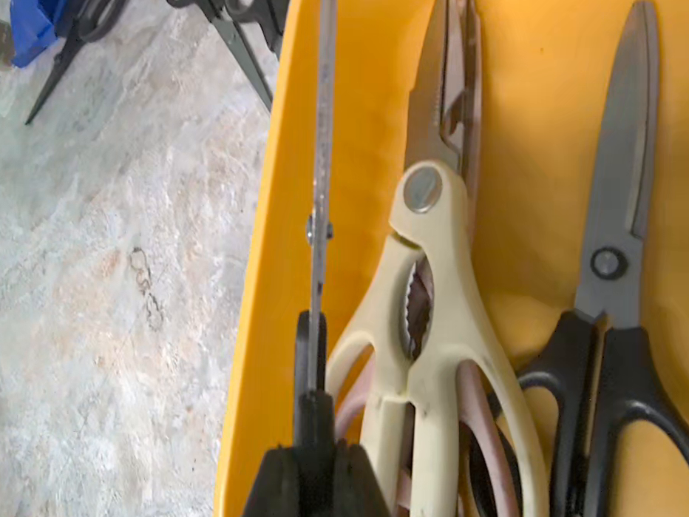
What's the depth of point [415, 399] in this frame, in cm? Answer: Roughly 15.8 cm
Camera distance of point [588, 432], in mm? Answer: Roughly 158 mm
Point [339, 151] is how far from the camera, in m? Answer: Roughly 0.183 m
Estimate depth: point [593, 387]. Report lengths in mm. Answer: Roughly 158 mm
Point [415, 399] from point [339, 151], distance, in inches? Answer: Roughly 3.3 in
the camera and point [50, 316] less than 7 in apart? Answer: No
